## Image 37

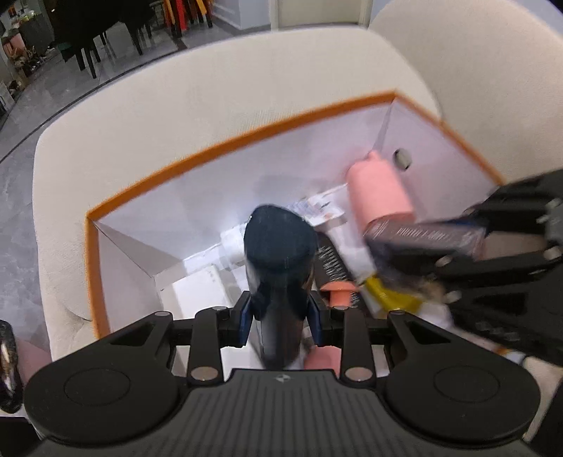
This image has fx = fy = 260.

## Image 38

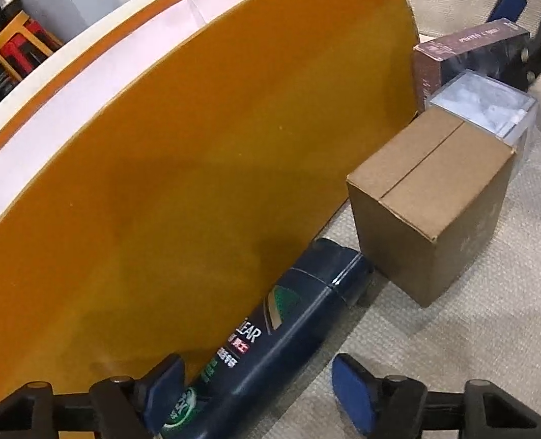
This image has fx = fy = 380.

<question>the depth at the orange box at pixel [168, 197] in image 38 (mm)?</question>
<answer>132 millimetres.</answer>
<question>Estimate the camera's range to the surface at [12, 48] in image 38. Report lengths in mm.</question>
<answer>About 1517 millimetres.</answer>
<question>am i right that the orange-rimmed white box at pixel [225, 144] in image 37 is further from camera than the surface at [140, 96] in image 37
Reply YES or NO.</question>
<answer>NO</answer>
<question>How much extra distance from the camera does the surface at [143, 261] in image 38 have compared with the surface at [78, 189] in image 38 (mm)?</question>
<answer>The gap is 24 millimetres.</answer>
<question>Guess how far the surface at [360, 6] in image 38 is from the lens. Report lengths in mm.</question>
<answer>164 millimetres, roughly.</answer>
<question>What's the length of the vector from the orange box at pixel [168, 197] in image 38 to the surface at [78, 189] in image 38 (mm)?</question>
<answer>Around 33 millimetres, point to point.</answer>
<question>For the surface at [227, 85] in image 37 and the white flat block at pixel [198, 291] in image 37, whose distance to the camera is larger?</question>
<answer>The surface at [227, 85] in image 37 is the more distant one.</answer>
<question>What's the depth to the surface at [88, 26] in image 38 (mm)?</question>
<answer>About 1455 millimetres from the camera.</answer>
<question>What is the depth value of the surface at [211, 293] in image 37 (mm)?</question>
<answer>About 200 millimetres from the camera.</answer>
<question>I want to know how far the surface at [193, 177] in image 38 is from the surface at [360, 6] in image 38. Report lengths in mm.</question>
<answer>Looks like 119 millimetres.</answer>
